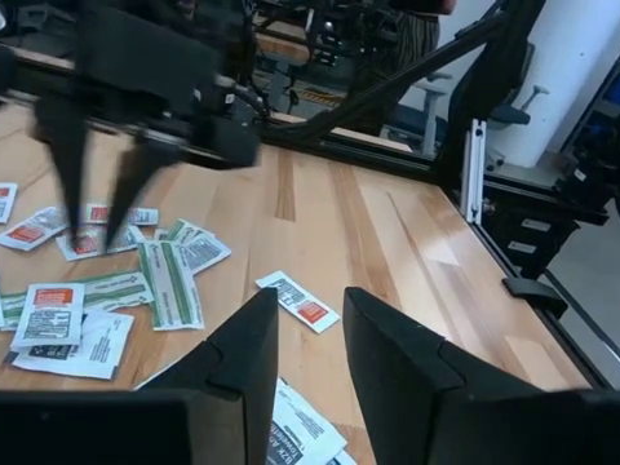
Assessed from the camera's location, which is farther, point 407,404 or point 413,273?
point 413,273

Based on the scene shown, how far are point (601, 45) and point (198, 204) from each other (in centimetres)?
410.5

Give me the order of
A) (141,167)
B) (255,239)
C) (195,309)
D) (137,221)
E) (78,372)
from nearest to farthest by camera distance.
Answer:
(78,372) < (141,167) < (195,309) < (137,221) < (255,239)

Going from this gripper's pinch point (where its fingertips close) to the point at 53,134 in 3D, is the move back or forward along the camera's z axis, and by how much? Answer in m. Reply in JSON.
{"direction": "forward", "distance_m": 0.102}

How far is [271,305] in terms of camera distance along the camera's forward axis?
0.305 feet

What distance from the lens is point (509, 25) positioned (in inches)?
21.24

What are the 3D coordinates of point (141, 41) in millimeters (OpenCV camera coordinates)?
(-81, -92, 195)

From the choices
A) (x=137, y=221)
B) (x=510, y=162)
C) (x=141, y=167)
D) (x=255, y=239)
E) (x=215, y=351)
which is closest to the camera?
(x=215, y=351)

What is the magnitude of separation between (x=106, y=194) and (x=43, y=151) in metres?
0.10

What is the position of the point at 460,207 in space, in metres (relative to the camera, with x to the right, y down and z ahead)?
(0.204, -0.034, 0.589)

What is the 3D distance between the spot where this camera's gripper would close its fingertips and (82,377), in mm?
168

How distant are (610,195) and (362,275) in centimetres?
52.4

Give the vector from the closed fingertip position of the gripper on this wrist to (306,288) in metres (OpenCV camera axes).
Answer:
(-0.004, 0.025, 0.226)

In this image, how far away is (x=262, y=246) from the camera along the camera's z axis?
37.0 centimetres

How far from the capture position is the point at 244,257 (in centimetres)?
34.7

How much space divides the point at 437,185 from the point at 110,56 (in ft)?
1.77

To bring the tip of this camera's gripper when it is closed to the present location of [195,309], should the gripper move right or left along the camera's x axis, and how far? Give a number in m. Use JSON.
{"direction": "left", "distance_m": 0.079}

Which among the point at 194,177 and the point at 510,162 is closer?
the point at 194,177

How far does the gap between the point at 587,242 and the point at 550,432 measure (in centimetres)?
331.3

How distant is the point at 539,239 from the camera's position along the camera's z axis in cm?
68.7

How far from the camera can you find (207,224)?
1.233 ft

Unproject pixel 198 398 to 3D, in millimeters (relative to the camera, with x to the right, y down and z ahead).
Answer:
(-10, 14, 35)

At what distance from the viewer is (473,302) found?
39.0 cm

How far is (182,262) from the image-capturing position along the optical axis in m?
0.32

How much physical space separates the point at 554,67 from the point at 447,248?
150.88 inches

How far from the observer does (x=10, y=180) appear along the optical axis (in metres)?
0.34

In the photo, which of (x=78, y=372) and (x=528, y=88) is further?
(x=528, y=88)
